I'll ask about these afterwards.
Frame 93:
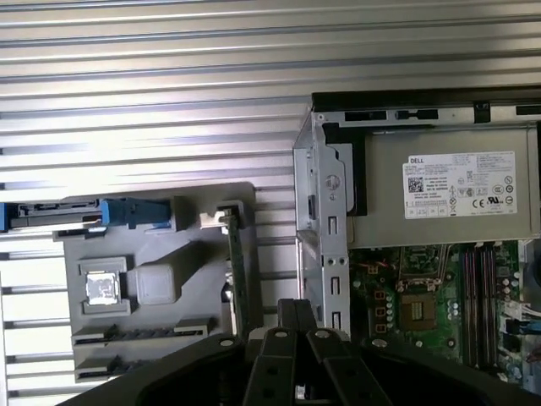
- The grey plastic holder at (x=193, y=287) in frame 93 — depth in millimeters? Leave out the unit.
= 371
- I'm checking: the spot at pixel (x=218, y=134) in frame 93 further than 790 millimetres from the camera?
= No.
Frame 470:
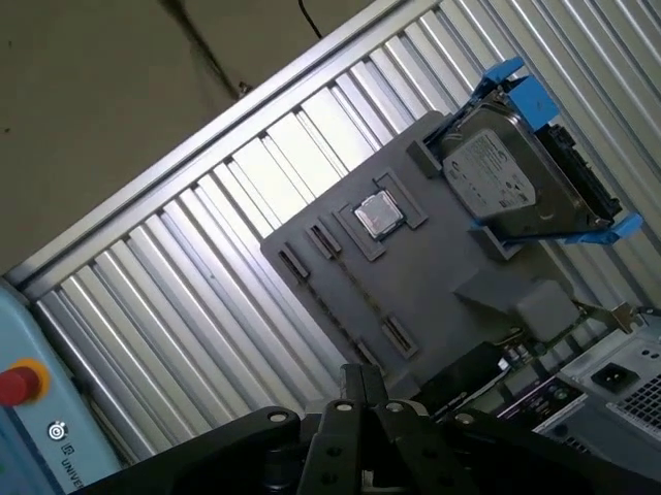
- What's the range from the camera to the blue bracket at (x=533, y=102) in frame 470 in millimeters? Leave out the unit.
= 217
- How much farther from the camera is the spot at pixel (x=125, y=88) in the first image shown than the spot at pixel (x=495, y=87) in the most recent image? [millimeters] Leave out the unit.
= 151
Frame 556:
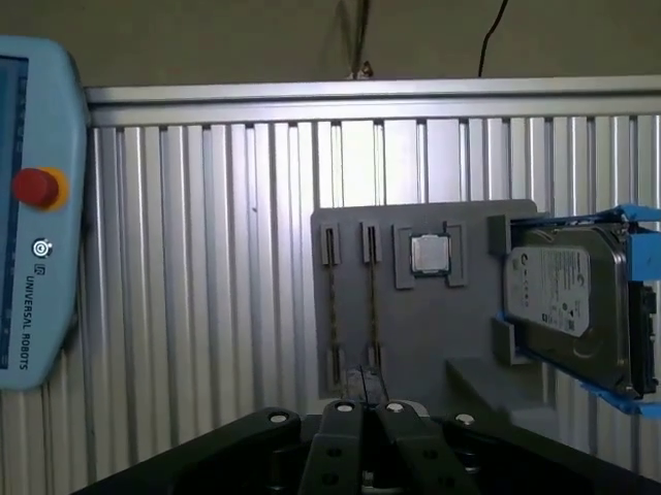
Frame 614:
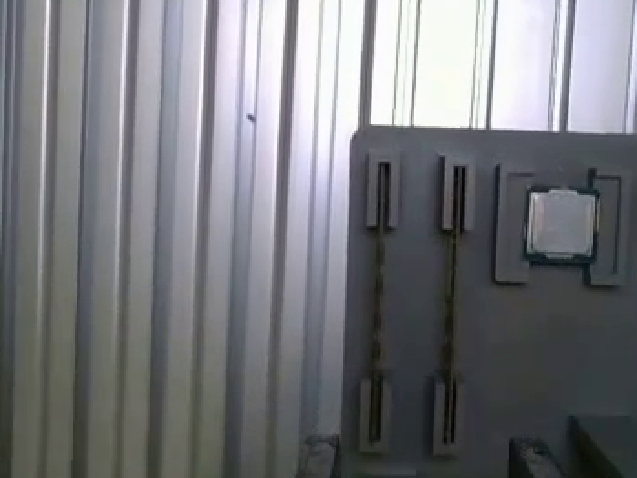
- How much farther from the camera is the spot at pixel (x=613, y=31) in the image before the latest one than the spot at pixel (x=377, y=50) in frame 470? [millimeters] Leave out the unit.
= 700
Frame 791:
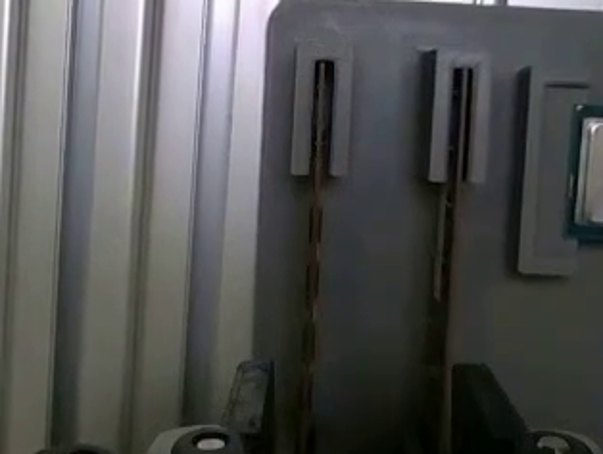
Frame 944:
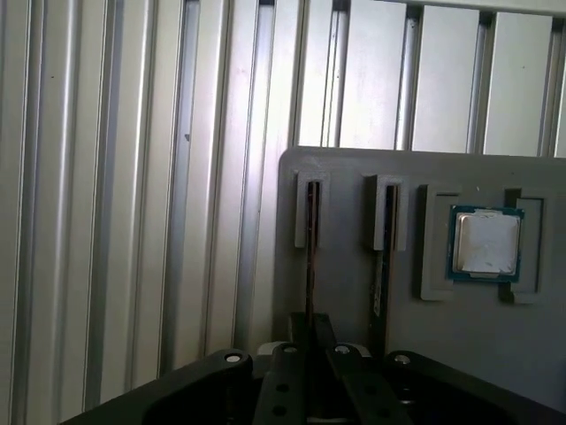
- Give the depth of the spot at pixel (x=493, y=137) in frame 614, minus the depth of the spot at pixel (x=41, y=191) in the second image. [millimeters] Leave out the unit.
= -798
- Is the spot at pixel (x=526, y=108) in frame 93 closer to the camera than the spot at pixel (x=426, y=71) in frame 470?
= Yes.
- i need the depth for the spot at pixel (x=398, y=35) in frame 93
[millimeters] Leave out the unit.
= 373
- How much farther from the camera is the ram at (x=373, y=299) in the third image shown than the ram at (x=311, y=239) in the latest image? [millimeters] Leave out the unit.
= 194
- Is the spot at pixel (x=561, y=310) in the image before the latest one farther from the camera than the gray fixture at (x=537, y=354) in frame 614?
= No.
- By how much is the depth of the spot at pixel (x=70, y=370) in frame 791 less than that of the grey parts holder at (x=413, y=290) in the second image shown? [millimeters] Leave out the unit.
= 135
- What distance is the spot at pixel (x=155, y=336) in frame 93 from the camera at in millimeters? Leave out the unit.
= 357
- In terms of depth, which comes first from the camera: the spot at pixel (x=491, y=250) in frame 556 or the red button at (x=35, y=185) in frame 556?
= red button at (x=35, y=185) in frame 556
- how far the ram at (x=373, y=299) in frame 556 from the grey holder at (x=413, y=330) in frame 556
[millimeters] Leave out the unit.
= 47
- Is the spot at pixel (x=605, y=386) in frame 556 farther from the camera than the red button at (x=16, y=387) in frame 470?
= No.
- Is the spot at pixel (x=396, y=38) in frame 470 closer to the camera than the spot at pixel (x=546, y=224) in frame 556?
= No.
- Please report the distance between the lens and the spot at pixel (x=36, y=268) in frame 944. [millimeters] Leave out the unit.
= 188
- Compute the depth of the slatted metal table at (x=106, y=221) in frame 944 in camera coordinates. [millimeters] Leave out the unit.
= 187
